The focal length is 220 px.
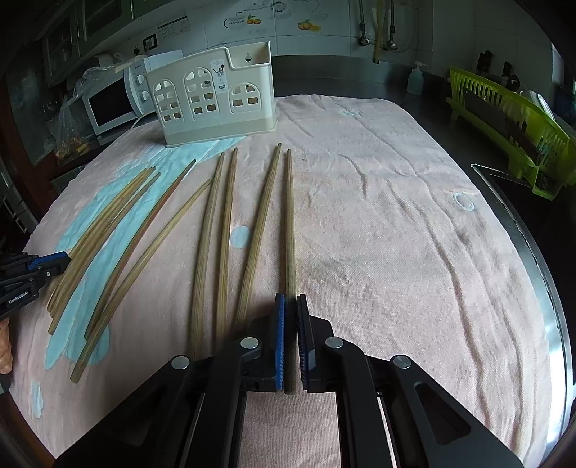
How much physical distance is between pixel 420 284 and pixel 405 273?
0.014 metres

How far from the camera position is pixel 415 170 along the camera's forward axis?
21.5 cm

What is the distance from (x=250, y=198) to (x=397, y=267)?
0.136 m

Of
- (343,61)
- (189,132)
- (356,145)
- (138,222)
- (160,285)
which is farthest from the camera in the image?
(343,61)

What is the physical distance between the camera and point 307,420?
8.7 cm

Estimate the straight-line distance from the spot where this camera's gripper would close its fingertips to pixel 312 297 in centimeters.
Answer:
1.5

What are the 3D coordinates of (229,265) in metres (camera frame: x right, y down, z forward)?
(-0.040, 0.015, 0.151)

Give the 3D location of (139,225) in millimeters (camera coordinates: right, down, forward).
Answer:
(-151, -20, 189)

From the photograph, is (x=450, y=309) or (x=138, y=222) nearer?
(x=450, y=309)

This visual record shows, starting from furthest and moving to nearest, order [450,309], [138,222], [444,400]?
[138,222] > [450,309] > [444,400]

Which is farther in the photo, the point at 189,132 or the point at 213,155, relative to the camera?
the point at 189,132

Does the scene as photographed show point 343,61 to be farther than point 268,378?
Yes

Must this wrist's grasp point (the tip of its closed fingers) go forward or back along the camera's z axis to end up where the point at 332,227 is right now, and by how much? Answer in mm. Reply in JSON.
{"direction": "forward", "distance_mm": 39}

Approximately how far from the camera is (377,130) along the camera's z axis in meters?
0.293

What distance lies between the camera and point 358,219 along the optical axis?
6.75 inches

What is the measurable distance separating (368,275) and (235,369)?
4.15 inches

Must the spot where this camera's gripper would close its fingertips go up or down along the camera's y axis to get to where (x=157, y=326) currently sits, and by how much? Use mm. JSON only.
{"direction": "down", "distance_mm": 18}

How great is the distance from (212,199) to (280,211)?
6.5 centimetres

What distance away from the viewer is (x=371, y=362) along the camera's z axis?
0.228 feet

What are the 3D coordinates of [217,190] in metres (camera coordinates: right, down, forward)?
(-0.069, -0.055, 0.209)

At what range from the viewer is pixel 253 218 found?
0.180 meters

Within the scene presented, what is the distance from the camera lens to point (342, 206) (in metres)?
0.182

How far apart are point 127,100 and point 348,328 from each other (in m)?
1.015

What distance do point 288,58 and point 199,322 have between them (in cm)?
107.9

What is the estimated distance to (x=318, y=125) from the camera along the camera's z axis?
30.4 centimetres

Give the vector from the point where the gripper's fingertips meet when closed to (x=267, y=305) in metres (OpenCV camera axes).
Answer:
(-0.013, 0.000, 0.001)

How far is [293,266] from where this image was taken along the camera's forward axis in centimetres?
14.5
